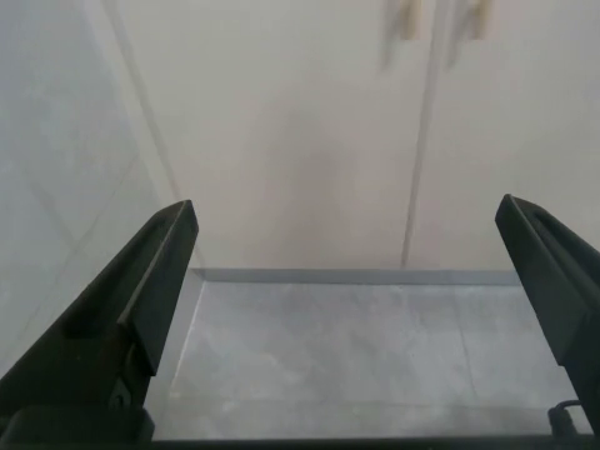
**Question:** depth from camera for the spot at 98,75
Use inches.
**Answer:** The spot at 98,75 sits about 20.8 inches away.

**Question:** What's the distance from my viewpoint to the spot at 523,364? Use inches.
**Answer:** The depth is 28.4 inches.

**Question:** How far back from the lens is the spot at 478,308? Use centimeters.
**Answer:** It's 81.9 centimeters away.

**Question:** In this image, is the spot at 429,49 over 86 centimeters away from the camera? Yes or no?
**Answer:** no

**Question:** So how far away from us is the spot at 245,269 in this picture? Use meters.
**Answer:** Close to 0.797 meters.

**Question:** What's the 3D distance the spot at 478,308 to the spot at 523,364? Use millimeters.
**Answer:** ~137 millimeters

